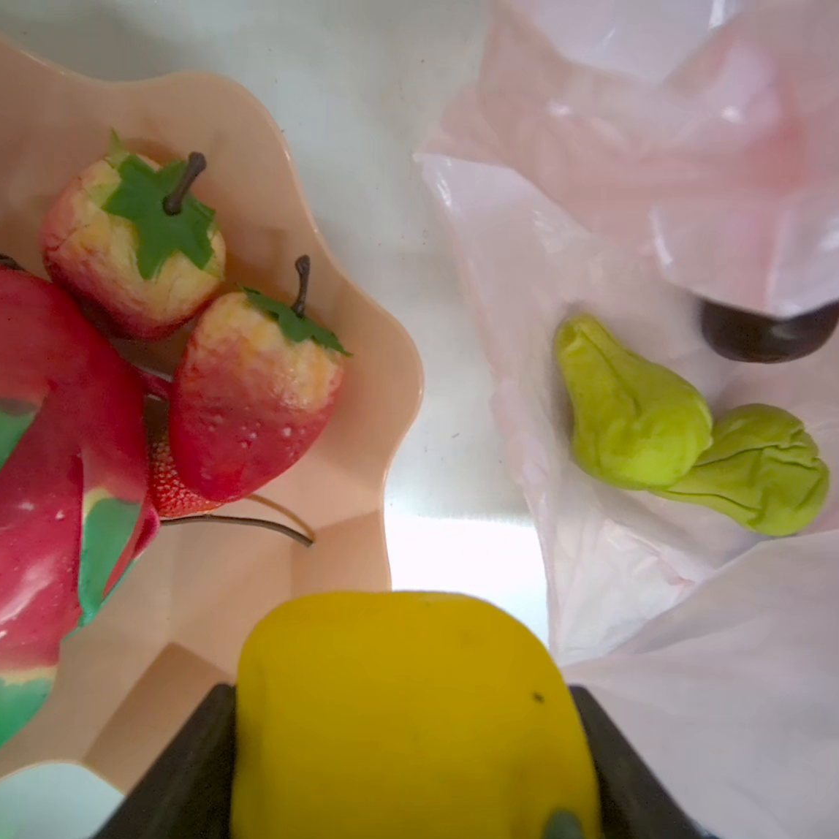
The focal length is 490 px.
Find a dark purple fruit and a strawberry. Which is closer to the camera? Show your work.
Dark purple fruit: pixel (748, 336), depth ~ 26.1 cm
Strawberry: pixel (256, 385), depth ~ 15.8 cm
Depths: 15.8 < 26.1
Closer: strawberry
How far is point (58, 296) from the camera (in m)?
0.151
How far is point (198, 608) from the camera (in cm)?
22.2
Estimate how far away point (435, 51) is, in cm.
22.5
